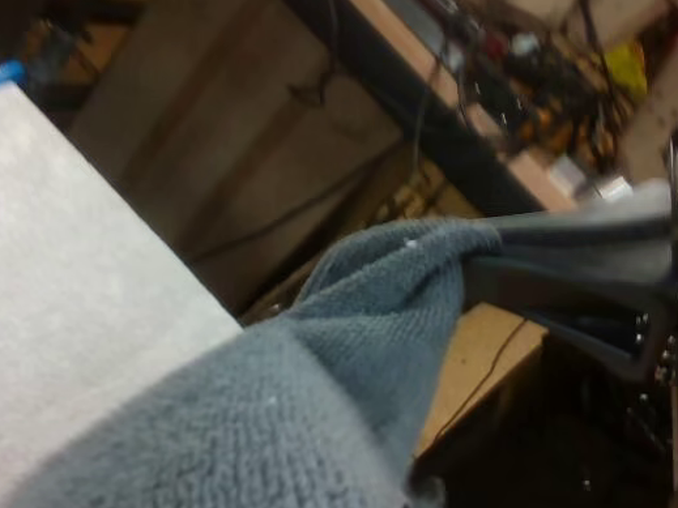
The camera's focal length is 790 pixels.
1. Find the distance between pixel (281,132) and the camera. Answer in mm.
about 1159 mm
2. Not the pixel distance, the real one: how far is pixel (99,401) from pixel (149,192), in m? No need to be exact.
about 0.86 m
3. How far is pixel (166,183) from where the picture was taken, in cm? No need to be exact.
about 130 cm
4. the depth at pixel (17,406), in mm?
about 470 mm
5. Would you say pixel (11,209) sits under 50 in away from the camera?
yep
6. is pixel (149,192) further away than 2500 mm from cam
nope
